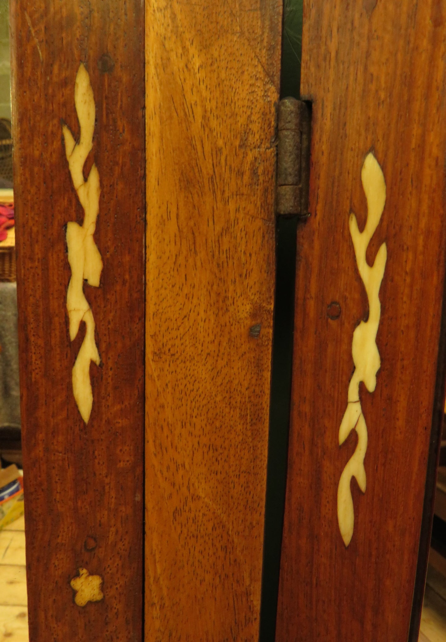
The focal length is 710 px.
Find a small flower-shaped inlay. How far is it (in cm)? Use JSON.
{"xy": [87, 587], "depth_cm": 32.9}
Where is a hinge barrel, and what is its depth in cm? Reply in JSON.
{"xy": [292, 158], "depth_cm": 30.2}
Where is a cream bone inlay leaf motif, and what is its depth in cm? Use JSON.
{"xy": [363, 345], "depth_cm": 31.0}
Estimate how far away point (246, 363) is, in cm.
31.6
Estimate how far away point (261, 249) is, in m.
0.312
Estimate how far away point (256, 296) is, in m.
0.314
